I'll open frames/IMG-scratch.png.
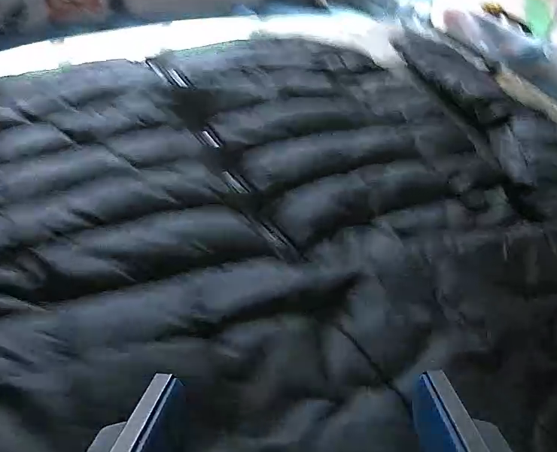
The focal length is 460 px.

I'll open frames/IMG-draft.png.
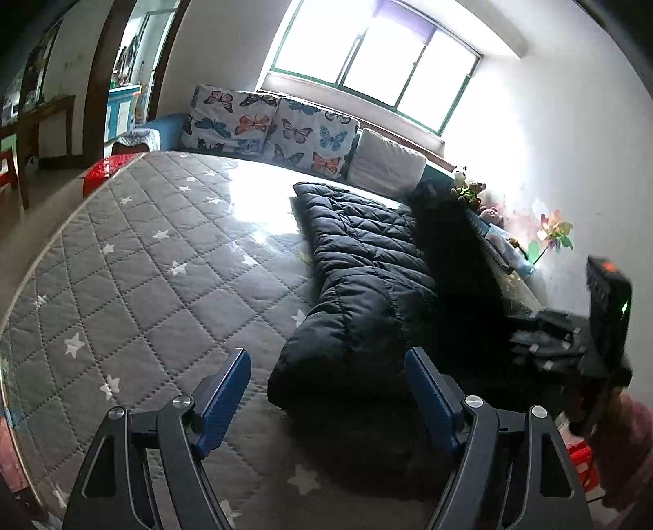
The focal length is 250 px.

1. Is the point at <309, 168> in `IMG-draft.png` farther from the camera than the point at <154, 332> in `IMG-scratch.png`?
yes
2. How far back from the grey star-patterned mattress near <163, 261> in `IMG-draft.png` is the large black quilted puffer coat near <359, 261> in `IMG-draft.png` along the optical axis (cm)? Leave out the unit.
6.1
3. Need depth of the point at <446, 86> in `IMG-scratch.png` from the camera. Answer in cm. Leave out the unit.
47.3
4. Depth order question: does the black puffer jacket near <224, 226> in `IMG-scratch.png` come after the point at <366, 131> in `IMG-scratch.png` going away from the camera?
no
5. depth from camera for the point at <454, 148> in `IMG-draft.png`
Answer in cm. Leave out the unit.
238.8
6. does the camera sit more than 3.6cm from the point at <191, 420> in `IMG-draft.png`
yes
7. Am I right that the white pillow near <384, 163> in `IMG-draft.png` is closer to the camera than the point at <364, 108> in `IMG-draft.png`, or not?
yes
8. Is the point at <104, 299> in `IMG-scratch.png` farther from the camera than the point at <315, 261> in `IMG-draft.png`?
no
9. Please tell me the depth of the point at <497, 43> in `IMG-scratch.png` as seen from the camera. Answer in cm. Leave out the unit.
141.2
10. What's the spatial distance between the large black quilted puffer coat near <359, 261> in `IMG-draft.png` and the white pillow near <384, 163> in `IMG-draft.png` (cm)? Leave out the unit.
173.8
